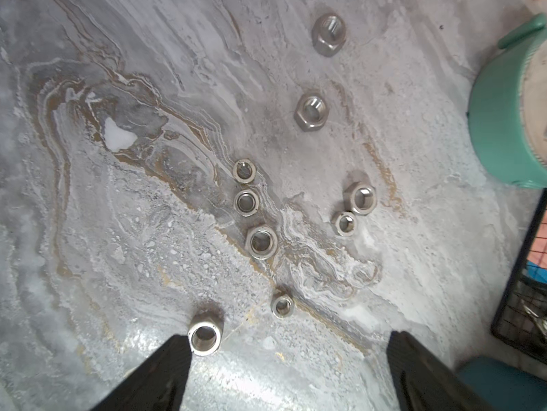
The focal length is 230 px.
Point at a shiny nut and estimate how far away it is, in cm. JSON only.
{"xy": [205, 330], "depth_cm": 16.8}
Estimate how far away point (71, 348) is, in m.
0.15
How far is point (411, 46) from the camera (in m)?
0.20
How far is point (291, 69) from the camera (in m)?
0.18
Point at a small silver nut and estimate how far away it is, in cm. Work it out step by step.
Location: (328, 32)
Edge pixels: (311, 34), (345, 34)
Apparent size = 345 - 311 = 34 px
Real size ≈ 2.6 cm
Distance from the camera = focal length × real size / apparent size = 230 × 2.6 / 34 = 17.6 cm
